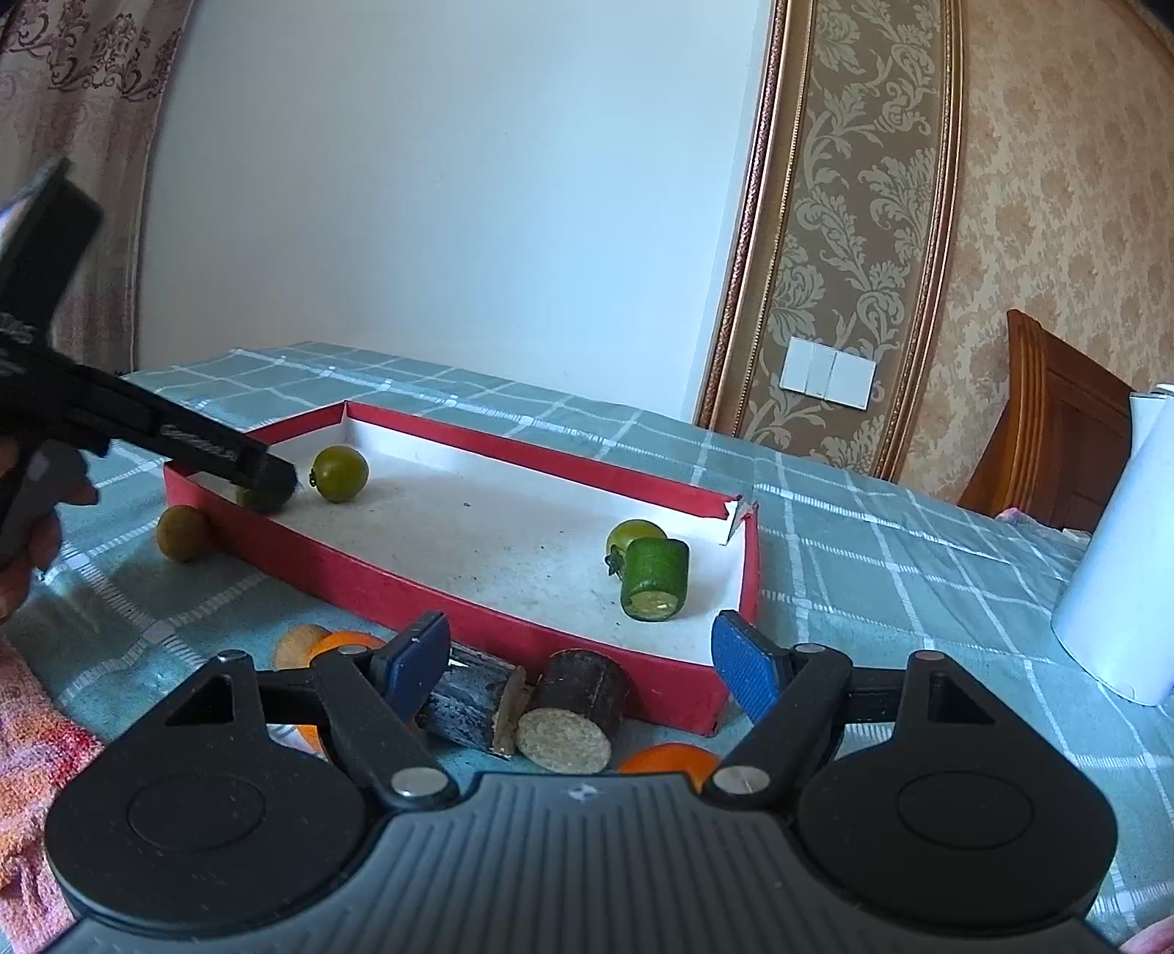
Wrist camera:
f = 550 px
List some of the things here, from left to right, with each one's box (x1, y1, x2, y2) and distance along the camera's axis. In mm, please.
- brown kiwi: [156, 505, 215, 562]; 218 mm
- red and white box: [164, 401, 759, 735]; 316 mm
- brown kiwi: [273, 624, 330, 670]; 172 mm
- green tomato: [309, 445, 370, 503]; 302 mm
- dark cylindrical vegetable piece: [418, 644, 525, 757]; 160 mm
- dark cylindrical vegetable piece: [517, 649, 630, 773]; 162 mm
- green tomato: [605, 520, 666, 578]; 289 mm
- orange fruit: [619, 743, 721, 791]; 146 mm
- dark cylindrical vegetable piece: [621, 537, 689, 622]; 248 mm
- white light switch: [780, 336, 817, 393]; 838 mm
- white light switch: [804, 344, 837, 399]; 846 mm
- white light switch: [824, 352, 876, 409]; 846 mm

